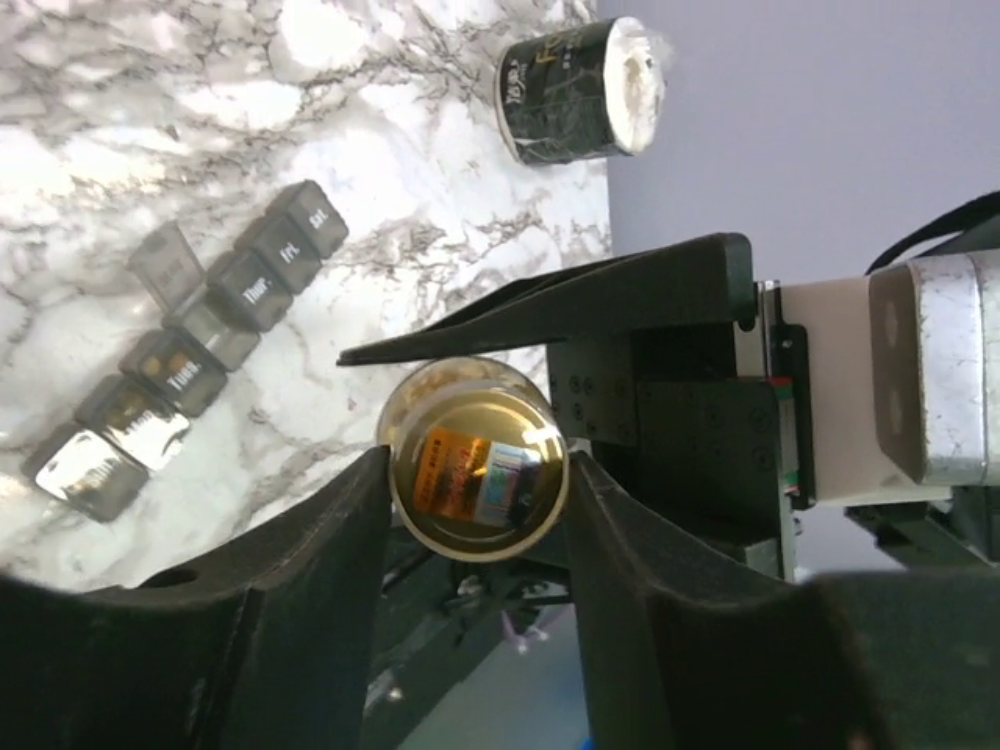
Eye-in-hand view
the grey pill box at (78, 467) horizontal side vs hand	Left
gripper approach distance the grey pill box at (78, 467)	54 millimeters
